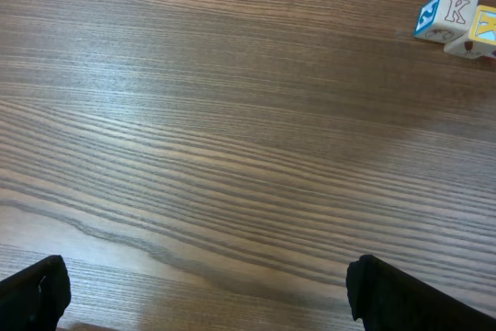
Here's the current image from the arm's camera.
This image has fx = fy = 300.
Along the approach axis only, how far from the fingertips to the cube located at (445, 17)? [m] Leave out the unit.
0.209
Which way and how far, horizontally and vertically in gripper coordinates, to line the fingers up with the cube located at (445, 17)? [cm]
right by 19.8, up by 7.5
